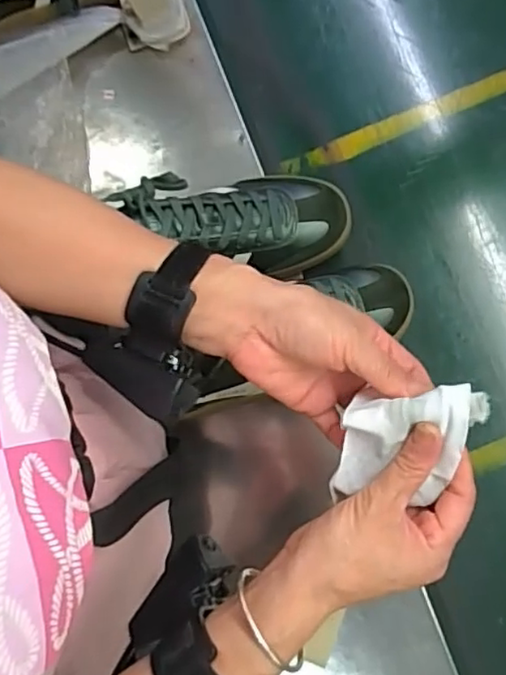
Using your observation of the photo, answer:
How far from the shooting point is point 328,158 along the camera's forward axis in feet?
2.087

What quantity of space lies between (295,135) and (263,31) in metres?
0.134

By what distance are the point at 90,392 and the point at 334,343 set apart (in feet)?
0.669

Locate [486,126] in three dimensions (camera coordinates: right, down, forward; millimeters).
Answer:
(245, -221, 598)

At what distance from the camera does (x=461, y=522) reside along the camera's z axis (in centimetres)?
33.0

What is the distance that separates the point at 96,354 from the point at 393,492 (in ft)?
0.641

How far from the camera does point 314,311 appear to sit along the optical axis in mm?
354

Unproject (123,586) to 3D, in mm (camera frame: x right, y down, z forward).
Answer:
(-88, 179, 473)

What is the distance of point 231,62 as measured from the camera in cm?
67.8

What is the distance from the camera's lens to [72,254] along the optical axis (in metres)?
0.367

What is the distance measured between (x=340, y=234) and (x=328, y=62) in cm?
21.7

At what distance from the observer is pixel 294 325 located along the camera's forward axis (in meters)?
0.350

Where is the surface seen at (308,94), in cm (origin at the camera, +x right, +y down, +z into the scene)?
(6.4, -26.1, 64.4)

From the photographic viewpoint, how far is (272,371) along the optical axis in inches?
14.57

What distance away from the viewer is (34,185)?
37.8 centimetres

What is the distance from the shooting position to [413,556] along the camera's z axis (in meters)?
0.326
